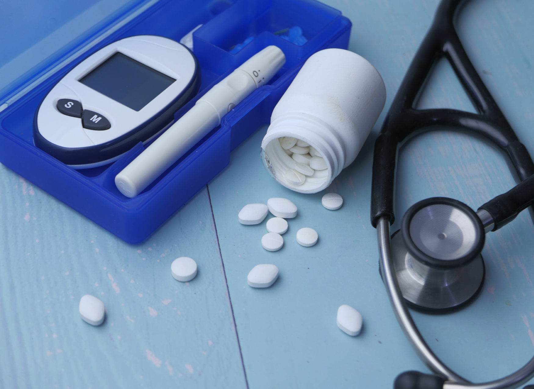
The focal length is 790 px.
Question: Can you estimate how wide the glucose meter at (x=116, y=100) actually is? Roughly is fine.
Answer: about 5 centimetres

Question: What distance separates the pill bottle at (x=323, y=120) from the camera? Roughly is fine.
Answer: about 38 centimetres

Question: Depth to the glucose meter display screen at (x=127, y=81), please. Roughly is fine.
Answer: about 42 centimetres

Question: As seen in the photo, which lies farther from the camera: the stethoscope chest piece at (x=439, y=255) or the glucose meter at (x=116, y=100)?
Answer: the glucose meter

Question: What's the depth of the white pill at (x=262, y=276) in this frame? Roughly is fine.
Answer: about 37 centimetres

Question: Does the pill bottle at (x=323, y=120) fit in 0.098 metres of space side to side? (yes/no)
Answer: yes

